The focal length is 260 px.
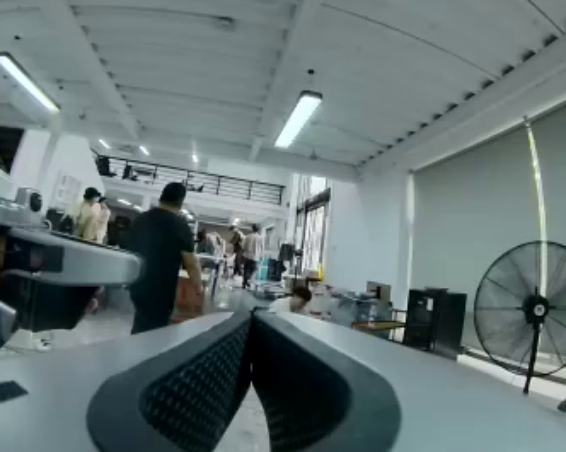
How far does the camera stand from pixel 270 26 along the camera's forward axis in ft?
5.110

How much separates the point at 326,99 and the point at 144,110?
2.369 m

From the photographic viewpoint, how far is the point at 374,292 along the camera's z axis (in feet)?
11.703

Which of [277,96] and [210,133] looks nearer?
[277,96]

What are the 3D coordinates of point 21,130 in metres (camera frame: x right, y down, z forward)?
(-4.740, -1.547, 3.059)

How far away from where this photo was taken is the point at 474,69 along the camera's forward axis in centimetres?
173.7

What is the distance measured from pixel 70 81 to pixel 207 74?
180.9cm

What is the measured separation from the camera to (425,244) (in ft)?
10.232

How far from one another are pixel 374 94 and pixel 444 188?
4.741 feet

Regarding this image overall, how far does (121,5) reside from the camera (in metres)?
1.261

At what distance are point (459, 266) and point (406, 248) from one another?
0.838 meters

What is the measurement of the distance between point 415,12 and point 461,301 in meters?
2.412

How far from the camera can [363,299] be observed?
3366mm

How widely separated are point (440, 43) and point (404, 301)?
293.2 cm

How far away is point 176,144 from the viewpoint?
11.848 feet

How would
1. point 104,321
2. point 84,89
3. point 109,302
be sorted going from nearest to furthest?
point 84,89 < point 104,321 < point 109,302

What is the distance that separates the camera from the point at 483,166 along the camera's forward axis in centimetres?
231.3

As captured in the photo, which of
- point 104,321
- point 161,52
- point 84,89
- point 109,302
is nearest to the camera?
point 161,52

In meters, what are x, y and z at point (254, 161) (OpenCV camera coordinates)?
(-0.433, -1.003, 3.879)

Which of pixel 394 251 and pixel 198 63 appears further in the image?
pixel 394 251

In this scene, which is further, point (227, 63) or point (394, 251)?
point (394, 251)

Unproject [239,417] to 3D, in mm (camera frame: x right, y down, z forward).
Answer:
(-292, 1460, 1753)

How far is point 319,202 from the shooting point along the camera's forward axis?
5.205 metres
